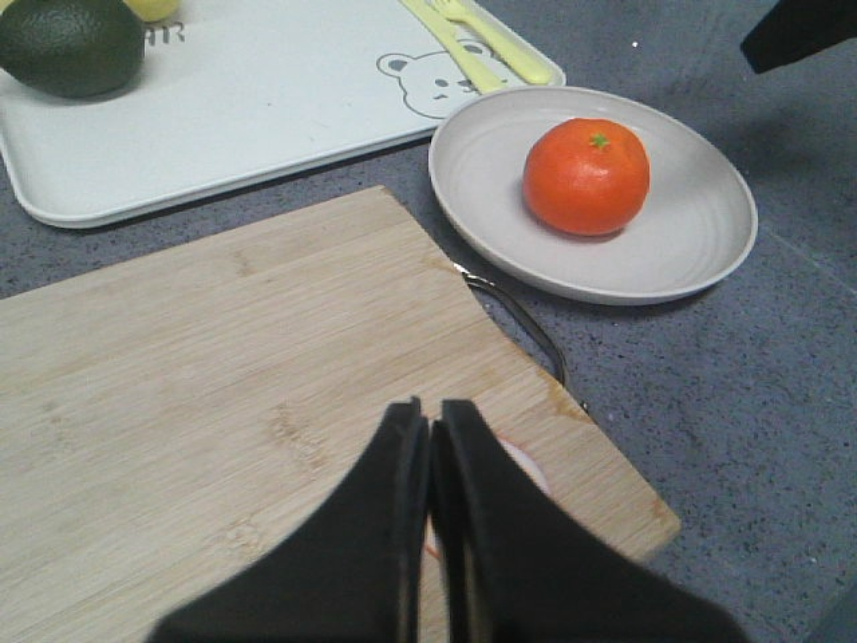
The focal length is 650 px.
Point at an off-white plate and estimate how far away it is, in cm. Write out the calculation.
Pixel: (691, 233)
Endpoints: (431, 143), (750, 249)
Apparent size = √((750 - 431)² + (249 - 143)²) = 336 px
Physical size ≈ 19.2 cm
Distance = focal length × physical size / apparent size = 650 × 19.2 / 336 = 37.1 cm
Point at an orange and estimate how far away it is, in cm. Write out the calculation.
Pixel: (587, 166)
Endpoints: (524, 173), (649, 180)
Apparent size = √((649 - 524)² + (180 - 173)²) = 125 px
Physical size ≈ 6.9 cm
Distance = focal length × physical size / apparent size = 650 × 6.9 / 125 = 35.9 cm
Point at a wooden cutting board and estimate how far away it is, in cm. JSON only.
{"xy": [194, 389], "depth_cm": 28.1}
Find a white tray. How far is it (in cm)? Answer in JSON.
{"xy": [260, 90], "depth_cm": 45.9}
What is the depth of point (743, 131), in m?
0.502
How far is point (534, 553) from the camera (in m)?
0.071
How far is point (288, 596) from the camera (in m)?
0.063
